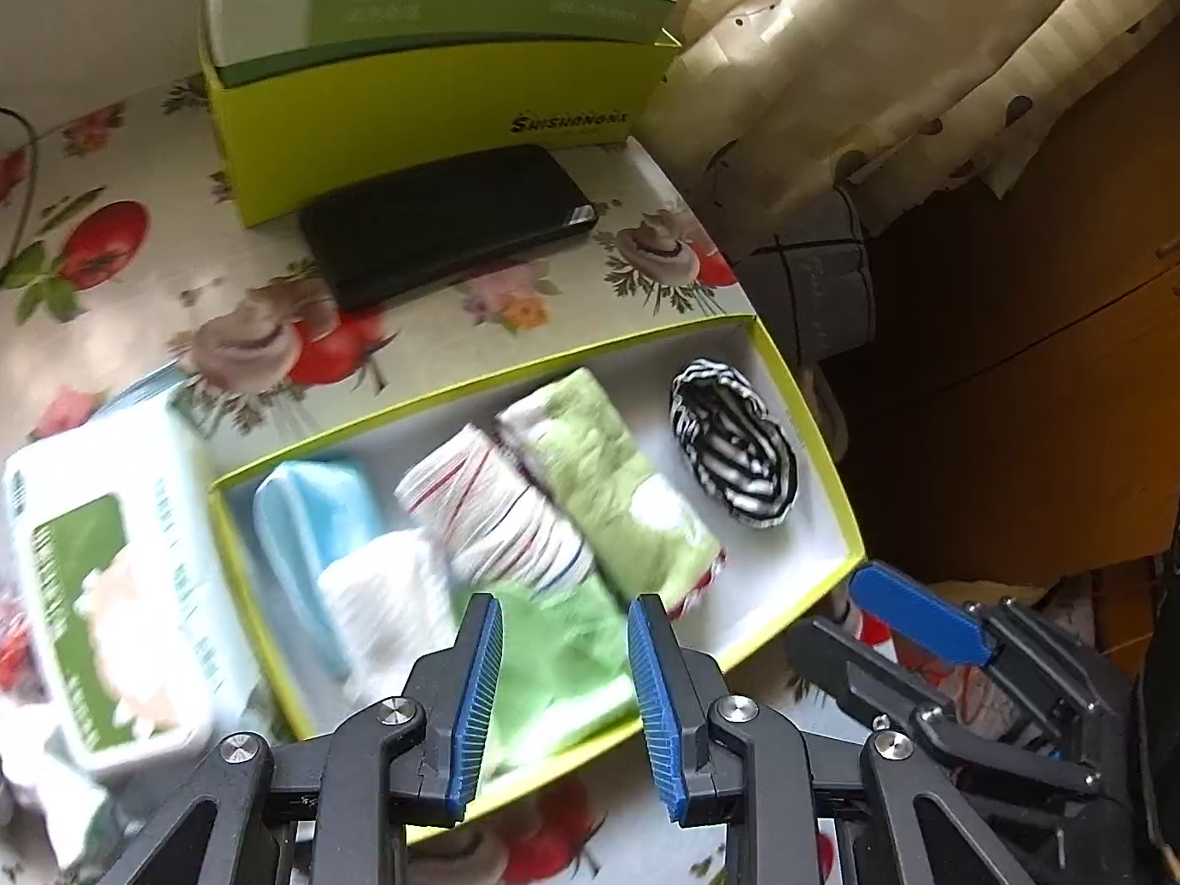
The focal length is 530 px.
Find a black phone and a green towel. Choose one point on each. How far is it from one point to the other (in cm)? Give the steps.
Black phone: at (385, 237), depth ≈ 24.3 cm
Green towel: at (651, 545), depth ≈ 20.8 cm
Gap in the image plane ≈ 19.8 cm
Depth gap = 24.3 − 20.8 = 3.5 cm
Total distance = √(gap in the image plane² + depth gap²) = √(19.8² + 3.5²) = 20.1 cm
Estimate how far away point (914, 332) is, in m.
0.74
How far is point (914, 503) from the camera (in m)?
0.86
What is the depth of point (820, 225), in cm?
56.8
